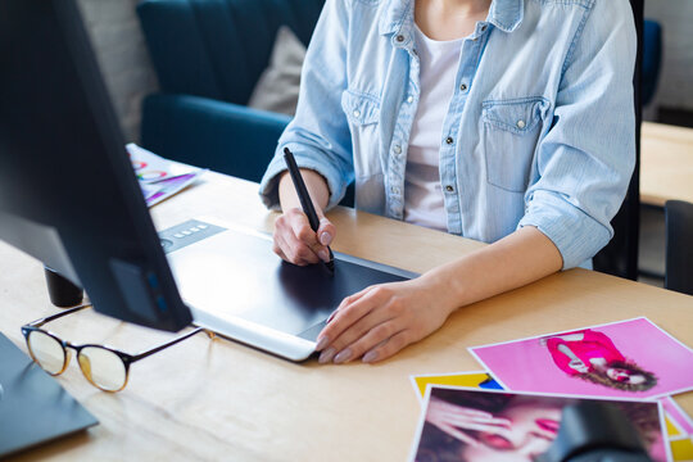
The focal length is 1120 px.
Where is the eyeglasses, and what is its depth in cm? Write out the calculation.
Position in the image: (89, 356)
Endpoints: (27, 345), (212, 335)
Span in pixels = sqrt((212 - 27)^2 + (345 - 335)^2) = 185 px
Actual span: about 19.2 cm
Distance = focal length * actual span / span in pixels = 1120 * 19.2 / 185 = 116.2 cm
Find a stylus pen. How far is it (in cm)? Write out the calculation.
Position in the image: (306, 200)
Endpoints: (284, 148), (334, 271)
Span in pixels = sqrt((334 - 284)^2 + (271 - 148)^2) = 133 px
Actual span: about 16.5 cm
Distance = focal length * actual span / span in pixels = 1120 * 16.5 / 133 = 138.9 cm
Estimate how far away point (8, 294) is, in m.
1.325
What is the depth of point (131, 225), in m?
0.962
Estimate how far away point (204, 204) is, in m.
1.578
